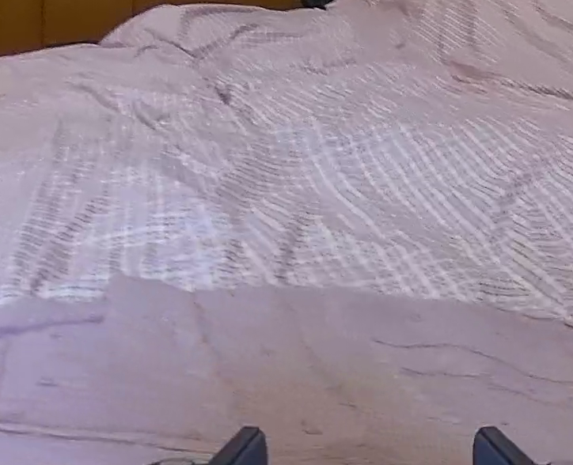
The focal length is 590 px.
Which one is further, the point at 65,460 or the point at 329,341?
the point at 329,341

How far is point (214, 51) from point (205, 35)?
0.12 m

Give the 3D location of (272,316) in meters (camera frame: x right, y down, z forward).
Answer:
(-0.008, 0.045, 0.315)

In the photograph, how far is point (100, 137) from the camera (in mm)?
632

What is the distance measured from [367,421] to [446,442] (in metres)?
0.04

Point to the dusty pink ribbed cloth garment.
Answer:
[361,379]

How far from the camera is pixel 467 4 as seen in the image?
1078 mm

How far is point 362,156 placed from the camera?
533 millimetres

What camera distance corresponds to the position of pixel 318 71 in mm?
945

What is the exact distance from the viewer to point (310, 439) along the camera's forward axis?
0.24 metres

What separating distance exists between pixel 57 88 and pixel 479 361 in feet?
2.66

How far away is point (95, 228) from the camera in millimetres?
425

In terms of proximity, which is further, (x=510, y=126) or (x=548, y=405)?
(x=510, y=126)

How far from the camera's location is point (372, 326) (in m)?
0.31

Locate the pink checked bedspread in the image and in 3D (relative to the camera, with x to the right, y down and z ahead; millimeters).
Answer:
(361, 141), at (70, -87, 554)

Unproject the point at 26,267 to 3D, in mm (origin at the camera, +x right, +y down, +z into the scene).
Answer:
(-177, 20, 369)

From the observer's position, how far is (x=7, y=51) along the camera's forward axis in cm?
257.4

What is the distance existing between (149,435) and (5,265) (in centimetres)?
20.4
